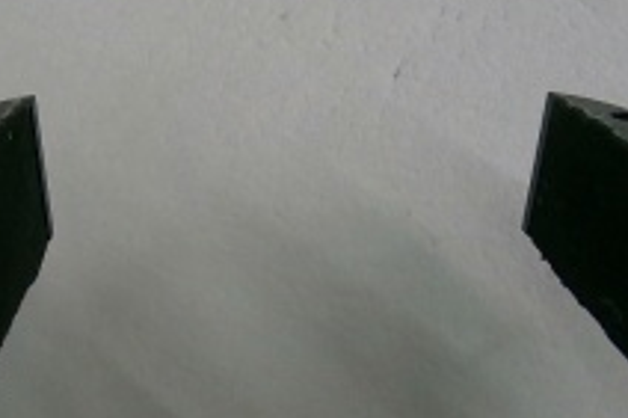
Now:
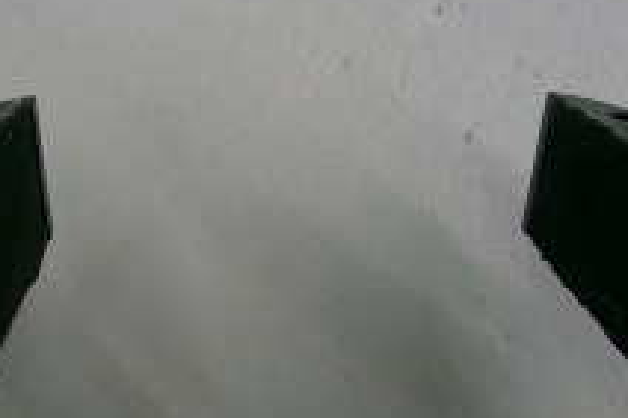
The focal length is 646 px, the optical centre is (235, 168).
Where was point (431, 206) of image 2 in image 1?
[363, 133]
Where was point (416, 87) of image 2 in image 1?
[348, 33]
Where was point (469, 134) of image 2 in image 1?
[397, 71]
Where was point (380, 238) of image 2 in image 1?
[317, 162]
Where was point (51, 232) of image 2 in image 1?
on the gripper
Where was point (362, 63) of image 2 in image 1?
[299, 15]
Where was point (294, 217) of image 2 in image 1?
[239, 149]
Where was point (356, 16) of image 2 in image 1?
out of view
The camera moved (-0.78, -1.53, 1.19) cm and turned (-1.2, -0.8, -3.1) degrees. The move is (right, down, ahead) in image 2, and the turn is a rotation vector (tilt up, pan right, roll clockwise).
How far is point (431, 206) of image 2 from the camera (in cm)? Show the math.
In image 1: (363, 133)
Lens distortion: small
Without the rotation = (363, 133) rotated by (1.2, 0.8, 3.1) degrees = (375, 127)
Shift in y = 127 - 206 = -79 px
Pixels from centre = 127 - 168 = -41 px
Depth = (focal length · move down - pixels from centre · move ahead) / shift = (646 · (-1.53) - (-41) · 1.19) / (-79) = (-988.38 - (-48.79)) / (-79) = -939.59 / (-79) = 11.9 cm
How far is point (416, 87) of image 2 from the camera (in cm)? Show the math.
In image 1: (348, 33)
Lens distortion: small
Without the rotation = (348, 33) rotated by (1.2, 0.8, 3.1) degrees = (365, 25)
Shift in y = 25 - 87 = -62 px
Pixels from centre = 25 - 168 = -143 px
Depth = (focal length · move down - pixels from centre · move ahead) / shift = (646 · (-1.53) - (-143) · 1.19) / (-62) = (-988.38 - (-170.17)) / (-62) = -818.21 / (-62) = 13.2 cm
